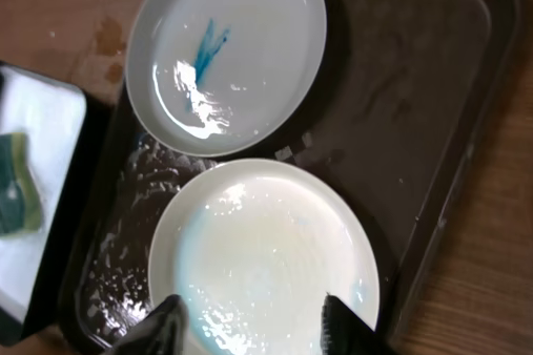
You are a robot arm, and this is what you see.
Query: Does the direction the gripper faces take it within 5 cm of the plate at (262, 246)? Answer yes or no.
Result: No.
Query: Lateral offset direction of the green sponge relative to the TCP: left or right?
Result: Left.
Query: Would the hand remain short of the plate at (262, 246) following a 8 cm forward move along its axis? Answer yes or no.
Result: Yes.
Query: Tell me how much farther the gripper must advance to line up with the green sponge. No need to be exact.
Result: 26 cm.
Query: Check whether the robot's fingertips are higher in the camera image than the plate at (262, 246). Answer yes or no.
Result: No.
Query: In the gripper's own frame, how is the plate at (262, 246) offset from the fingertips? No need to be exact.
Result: 1 cm right, 9 cm down, 16 cm forward.
